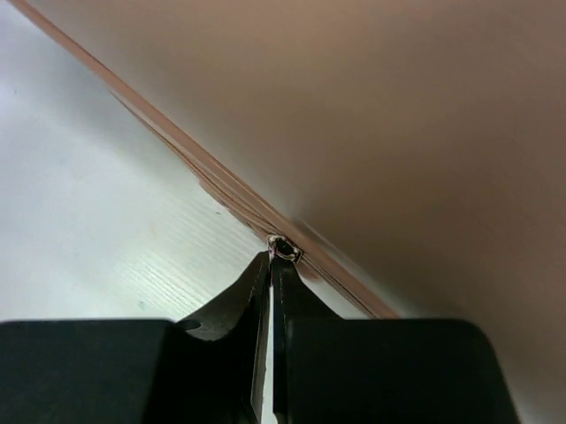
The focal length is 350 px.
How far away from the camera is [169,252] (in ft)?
0.879

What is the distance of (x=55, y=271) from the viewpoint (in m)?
0.274

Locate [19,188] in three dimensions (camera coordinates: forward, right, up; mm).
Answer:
(293, -221, 25)

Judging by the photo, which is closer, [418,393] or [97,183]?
[418,393]

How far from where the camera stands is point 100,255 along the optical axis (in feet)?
0.895

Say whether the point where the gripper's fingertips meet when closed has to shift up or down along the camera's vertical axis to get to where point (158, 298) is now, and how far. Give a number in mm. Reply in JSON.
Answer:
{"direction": "down", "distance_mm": 43}

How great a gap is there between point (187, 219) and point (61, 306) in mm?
120

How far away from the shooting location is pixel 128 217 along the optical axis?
276mm

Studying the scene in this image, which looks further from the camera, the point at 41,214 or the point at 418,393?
the point at 41,214

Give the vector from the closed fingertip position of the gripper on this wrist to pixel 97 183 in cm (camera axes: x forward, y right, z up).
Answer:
(13.4, -14.3, 4.7)

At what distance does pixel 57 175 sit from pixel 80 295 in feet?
0.344

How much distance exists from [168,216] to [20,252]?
128mm

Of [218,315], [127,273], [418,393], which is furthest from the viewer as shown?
[127,273]

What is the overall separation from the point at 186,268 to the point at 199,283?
0.016 meters

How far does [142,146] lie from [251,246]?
123 mm

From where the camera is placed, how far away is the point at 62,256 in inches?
10.87

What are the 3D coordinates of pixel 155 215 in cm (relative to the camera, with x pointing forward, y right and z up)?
(27.5, -9.8, 0.1)

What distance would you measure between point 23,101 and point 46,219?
0.115 m

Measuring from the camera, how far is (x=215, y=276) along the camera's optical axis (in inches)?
10.13

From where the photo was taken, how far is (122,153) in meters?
0.283

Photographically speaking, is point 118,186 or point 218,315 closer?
point 218,315

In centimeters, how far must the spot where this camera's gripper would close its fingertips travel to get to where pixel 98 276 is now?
18.3

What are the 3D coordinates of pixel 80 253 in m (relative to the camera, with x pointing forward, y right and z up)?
(0.275, -0.158, -0.029)

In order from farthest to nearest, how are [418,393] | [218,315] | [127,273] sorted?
[127,273] > [218,315] > [418,393]

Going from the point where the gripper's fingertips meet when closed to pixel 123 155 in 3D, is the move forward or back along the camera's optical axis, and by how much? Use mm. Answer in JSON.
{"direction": "forward", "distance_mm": 133}

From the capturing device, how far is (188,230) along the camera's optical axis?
0.269 m

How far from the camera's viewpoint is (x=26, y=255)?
0.280 meters
